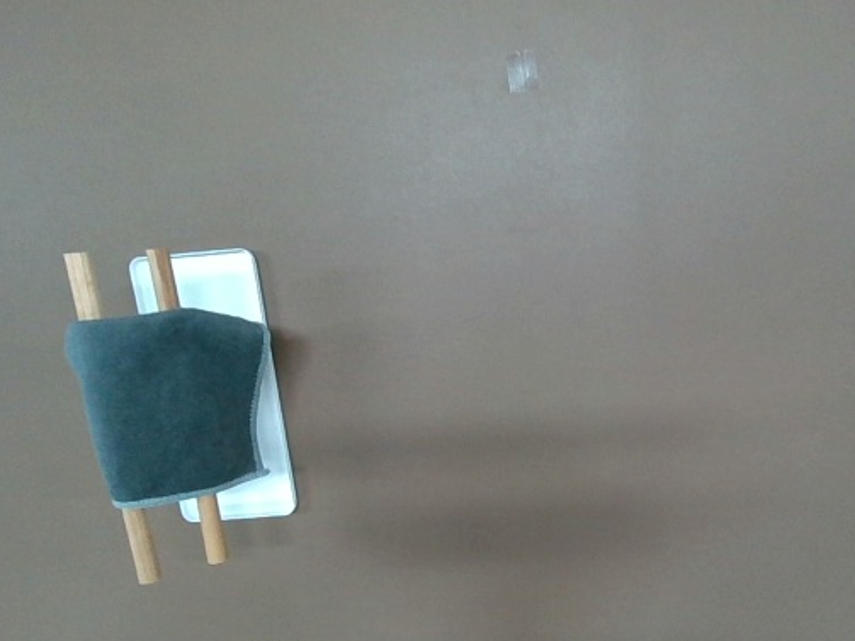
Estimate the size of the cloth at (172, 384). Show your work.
Actual size: about 13.7 cm
Edges: (163, 311), (186, 497)
Size in pixels = sqrt((186 - 163)^2 + (497 - 311)^2) = 187 px
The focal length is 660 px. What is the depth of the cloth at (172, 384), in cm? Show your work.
Distance = focal length * actual size / size in pixels = 660 * 13.7 / 187 = 48.4 cm
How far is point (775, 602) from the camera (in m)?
0.641
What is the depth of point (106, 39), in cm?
52.8
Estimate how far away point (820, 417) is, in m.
0.598
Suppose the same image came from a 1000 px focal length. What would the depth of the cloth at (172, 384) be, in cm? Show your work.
Distance = focal length * actual size / size in pixels = 1000 * 13.7 / 187 = 73.3 cm
